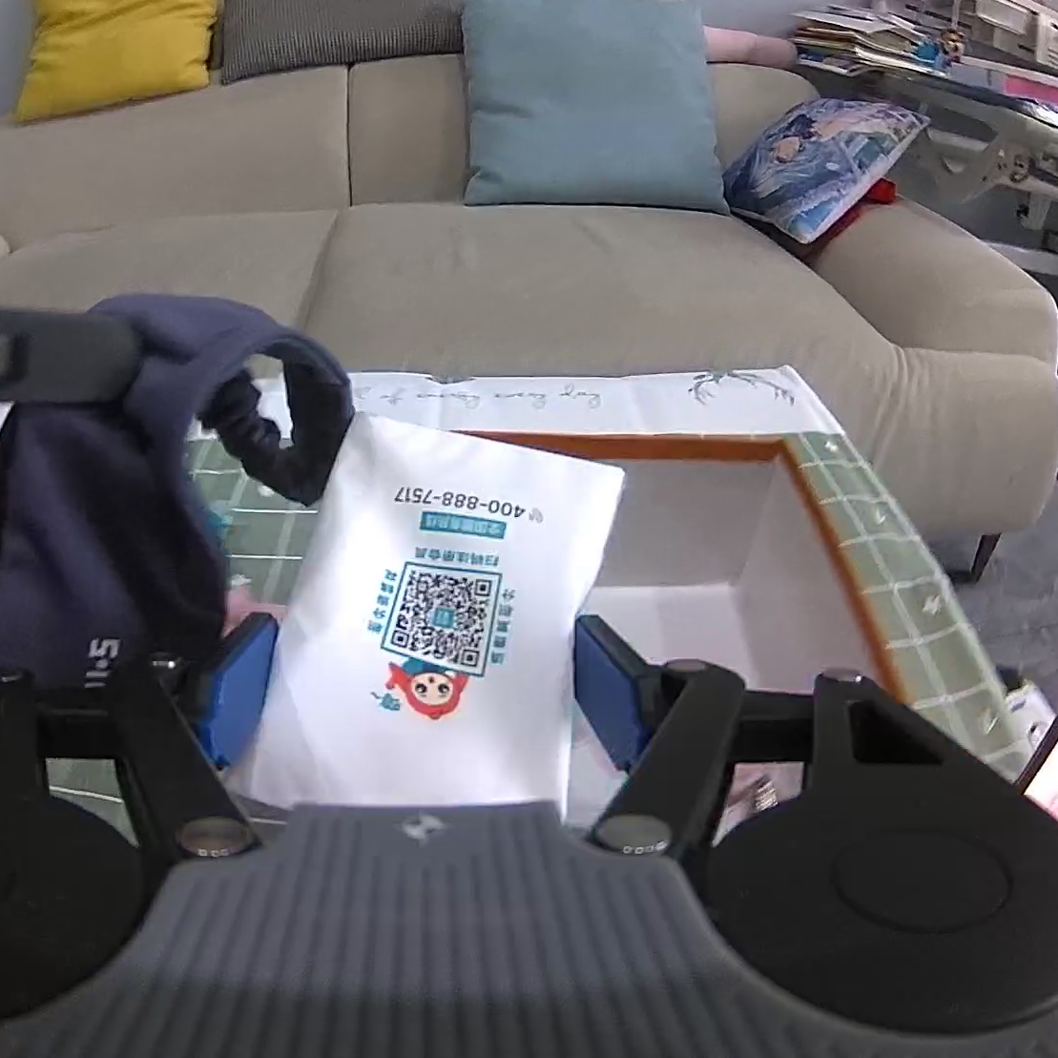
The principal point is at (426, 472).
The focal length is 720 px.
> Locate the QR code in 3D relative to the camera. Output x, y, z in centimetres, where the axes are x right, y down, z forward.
0.3, 3.0, 13.2
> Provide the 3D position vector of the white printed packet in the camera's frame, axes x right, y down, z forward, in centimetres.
0.5, 2.0, 13.8
